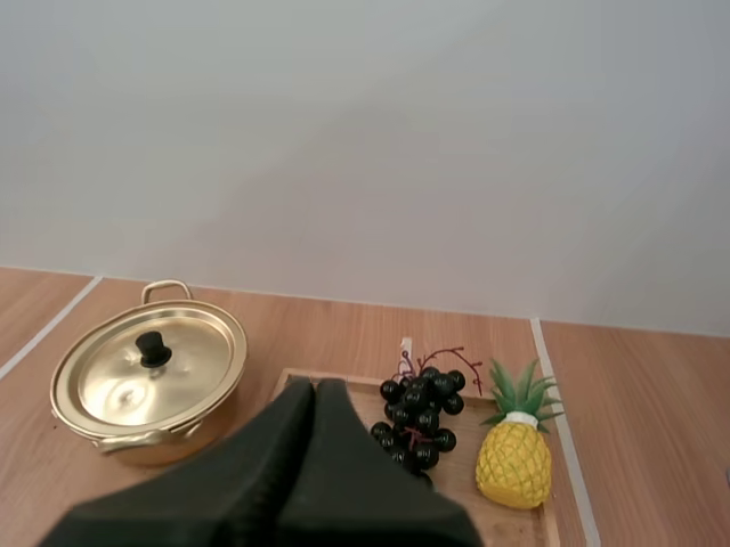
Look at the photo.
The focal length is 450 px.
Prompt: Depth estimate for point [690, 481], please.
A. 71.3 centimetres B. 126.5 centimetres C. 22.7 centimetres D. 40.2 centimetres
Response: D.

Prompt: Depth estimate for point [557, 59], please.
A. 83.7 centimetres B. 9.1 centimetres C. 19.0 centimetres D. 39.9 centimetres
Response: D.

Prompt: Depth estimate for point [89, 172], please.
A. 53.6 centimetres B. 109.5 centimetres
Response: A.

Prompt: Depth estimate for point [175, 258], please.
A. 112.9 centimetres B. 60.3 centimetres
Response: B.

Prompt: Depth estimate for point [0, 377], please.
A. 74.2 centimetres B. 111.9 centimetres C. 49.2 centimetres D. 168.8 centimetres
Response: C.

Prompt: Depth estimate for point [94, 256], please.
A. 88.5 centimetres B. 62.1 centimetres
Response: B.

